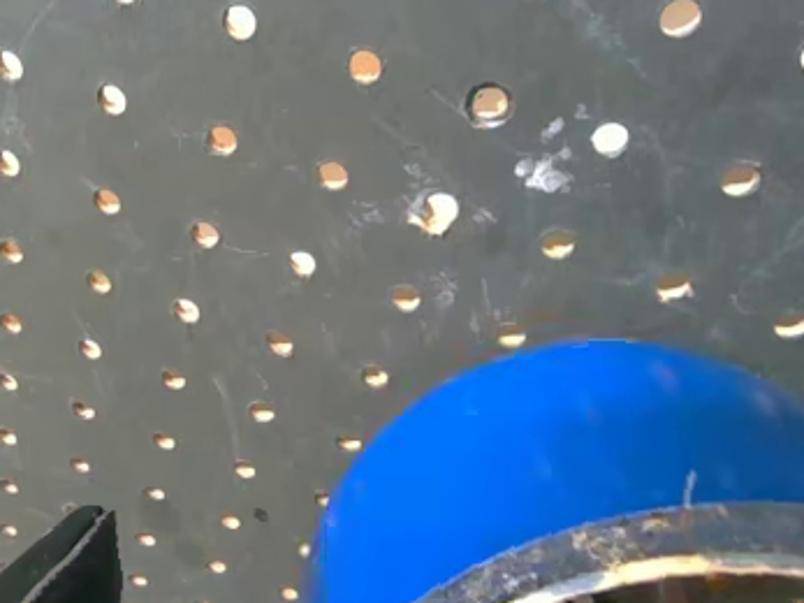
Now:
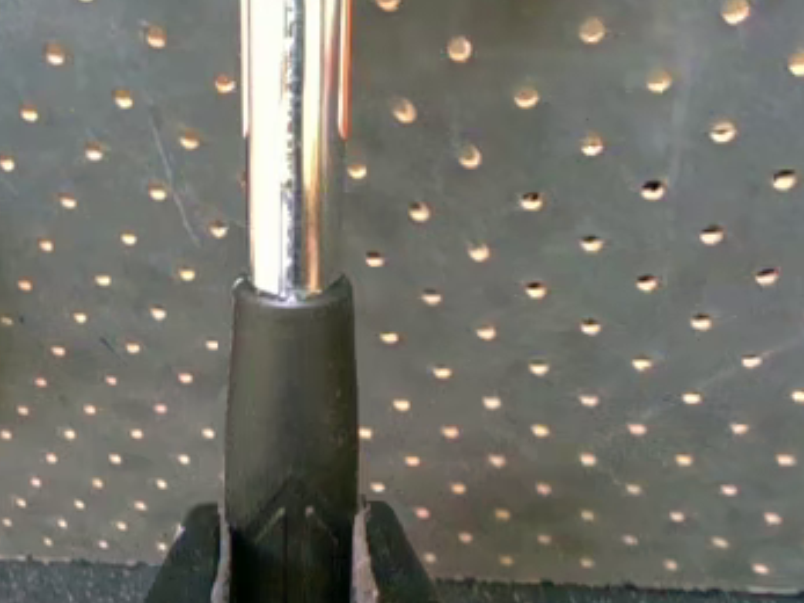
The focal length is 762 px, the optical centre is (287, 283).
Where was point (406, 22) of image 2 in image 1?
out of view
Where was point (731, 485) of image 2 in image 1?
out of view
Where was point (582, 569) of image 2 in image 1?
out of view
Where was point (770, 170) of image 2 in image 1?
out of view
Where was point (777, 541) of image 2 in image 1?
out of view
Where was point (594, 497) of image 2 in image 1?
out of view
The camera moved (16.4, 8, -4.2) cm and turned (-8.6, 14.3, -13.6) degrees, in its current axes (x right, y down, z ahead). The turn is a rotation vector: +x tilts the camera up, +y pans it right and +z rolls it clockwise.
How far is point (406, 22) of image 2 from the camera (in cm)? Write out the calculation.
Same point in image 1: out of view, so can't triangulate
Depth ≈ 15.3 cm
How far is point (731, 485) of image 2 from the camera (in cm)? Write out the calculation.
Same point in image 1: out of view, so can't triangulate
Depth ≈ 21.4 cm
